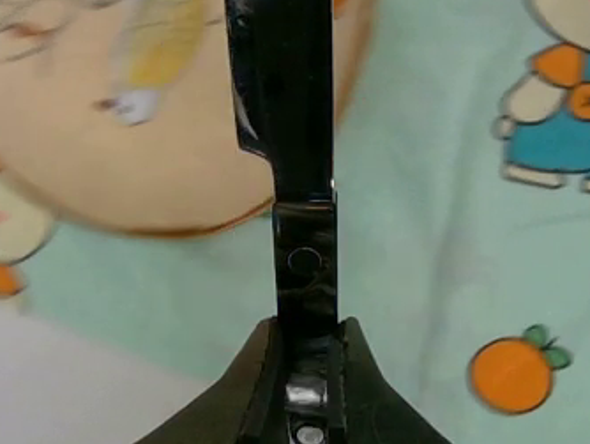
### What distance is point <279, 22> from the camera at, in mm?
about 115 millimetres

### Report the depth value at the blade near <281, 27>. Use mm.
about 115 millimetres

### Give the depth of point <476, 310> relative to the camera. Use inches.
about 11.3 inches

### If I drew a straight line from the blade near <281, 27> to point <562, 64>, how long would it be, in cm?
about 18.5 centimetres

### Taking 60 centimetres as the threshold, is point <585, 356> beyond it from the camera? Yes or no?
no

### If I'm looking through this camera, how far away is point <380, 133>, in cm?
about 28.6 centimetres

